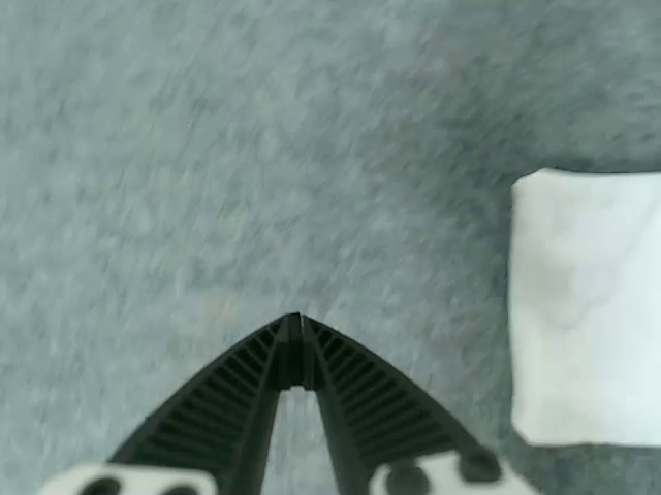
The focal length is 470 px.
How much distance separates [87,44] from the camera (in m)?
0.270

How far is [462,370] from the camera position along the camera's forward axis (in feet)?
0.862

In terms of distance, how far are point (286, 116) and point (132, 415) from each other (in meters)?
0.194

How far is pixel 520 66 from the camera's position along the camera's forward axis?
259 mm

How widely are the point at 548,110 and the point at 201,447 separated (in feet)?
0.830

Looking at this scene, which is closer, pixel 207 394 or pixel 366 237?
pixel 207 394

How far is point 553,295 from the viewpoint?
0.852 ft

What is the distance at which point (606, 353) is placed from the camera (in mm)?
258

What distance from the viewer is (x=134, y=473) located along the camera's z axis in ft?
0.243

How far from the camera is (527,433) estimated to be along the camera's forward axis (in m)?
0.262

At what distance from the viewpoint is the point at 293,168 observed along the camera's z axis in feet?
0.870

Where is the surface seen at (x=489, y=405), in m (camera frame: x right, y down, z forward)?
(0.090, 0.088, 0.263)

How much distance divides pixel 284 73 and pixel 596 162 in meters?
0.180

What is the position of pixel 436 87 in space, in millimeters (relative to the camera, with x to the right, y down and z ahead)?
(60, -91, 261)

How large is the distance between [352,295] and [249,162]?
96mm

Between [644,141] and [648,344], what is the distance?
0.112 m

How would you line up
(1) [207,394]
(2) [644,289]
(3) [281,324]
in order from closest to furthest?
(1) [207,394], (3) [281,324], (2) [644,289]

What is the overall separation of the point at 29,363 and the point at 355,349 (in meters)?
0.248

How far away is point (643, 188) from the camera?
25.5cm

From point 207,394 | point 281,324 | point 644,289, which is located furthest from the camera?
point 644,289

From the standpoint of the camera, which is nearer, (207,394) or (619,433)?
(207,394)

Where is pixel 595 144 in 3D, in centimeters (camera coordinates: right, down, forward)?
(14.7, -5.8, 25.8)
